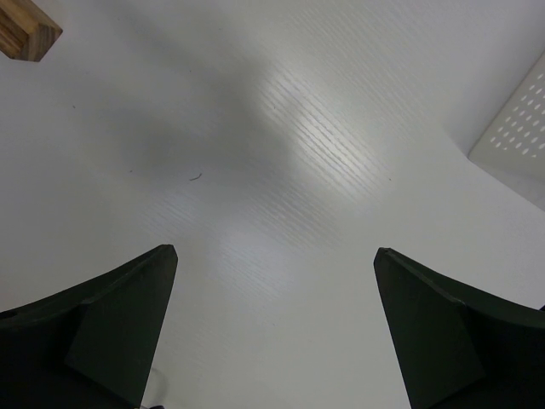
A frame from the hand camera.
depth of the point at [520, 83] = 27 cm
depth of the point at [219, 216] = 28 cm
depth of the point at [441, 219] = 30 cm
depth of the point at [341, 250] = 31 cm
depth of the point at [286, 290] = 32 cm
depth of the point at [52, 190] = 26 cm
